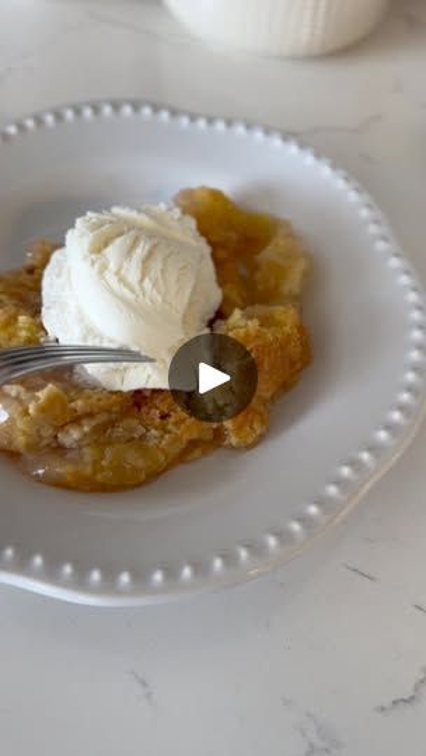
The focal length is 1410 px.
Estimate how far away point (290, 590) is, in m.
0.433
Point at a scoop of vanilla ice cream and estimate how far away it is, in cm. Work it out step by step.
Position in the image: (131, 290)
Endpoints: (86, 368), (182, 214)
Size in pixels = √((182 - 86)² + (368 - 214)²) = 181 px
Physical size ≈ 6.0 cm
Distance from the camera = focal length × physical size / size in pixels = 1410 × 6.0 / 181 = 46.7 cm
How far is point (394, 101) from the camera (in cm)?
57.8
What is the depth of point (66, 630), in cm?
42.2
